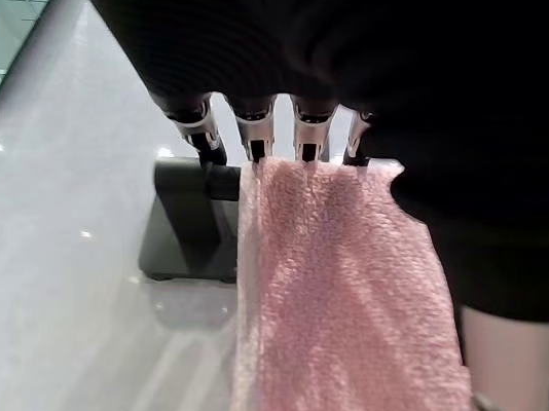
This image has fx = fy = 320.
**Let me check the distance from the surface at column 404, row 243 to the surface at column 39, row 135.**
11.4 inches

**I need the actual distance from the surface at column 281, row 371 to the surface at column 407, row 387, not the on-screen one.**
2.3 inches

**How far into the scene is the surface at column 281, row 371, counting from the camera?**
5.6 inches

